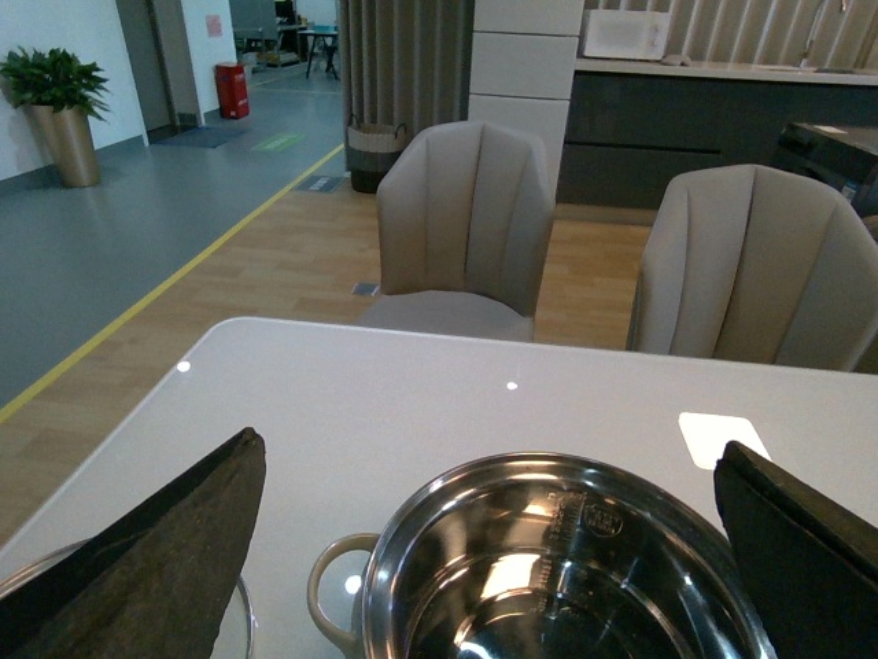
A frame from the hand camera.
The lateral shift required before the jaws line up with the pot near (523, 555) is 2.2 inches right.
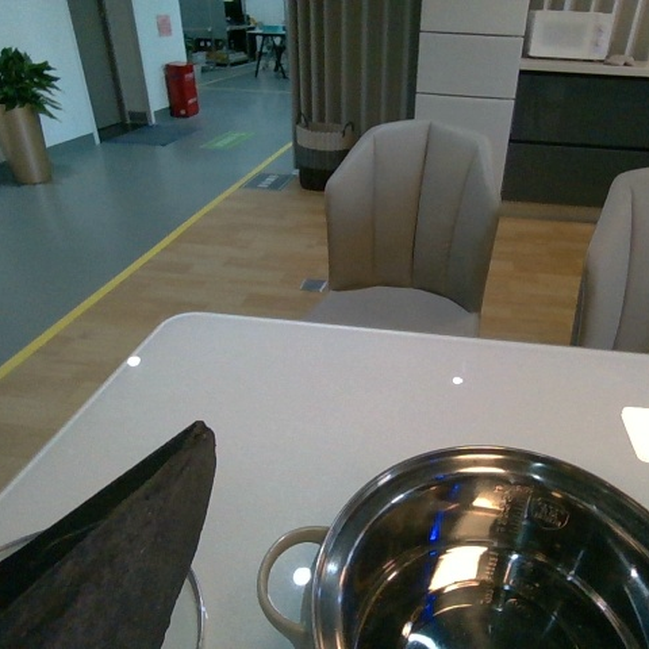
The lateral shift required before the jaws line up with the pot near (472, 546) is 2.3 inches right.
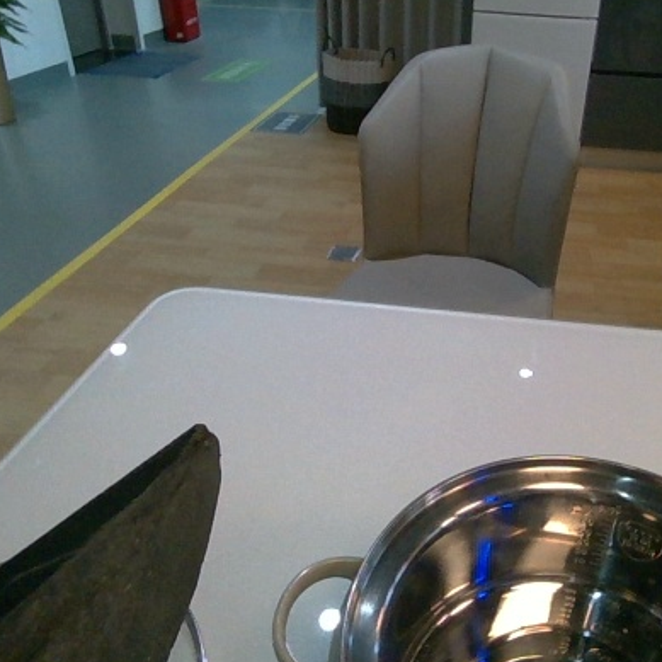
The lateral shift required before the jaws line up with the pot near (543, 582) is 2.3 inches right.
